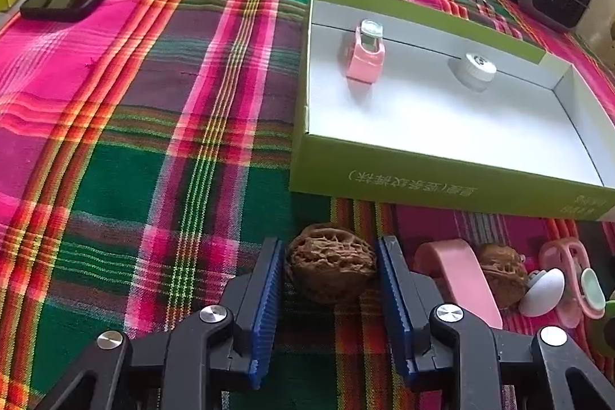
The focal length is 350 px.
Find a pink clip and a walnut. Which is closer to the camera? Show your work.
Pink clip: pixel (366, 53), depth: about 19.2 cm
Walnut: pixel (329, 266), depth: about 10.6 cm
Depths: 10.6 < 19.2
Answer: walnut
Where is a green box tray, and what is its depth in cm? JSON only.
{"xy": [443, 181], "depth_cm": 14.2}
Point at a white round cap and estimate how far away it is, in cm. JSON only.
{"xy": [472, 70], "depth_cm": 22.6}
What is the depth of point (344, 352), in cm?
11.2
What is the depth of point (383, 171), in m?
0.137
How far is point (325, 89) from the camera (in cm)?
19.5
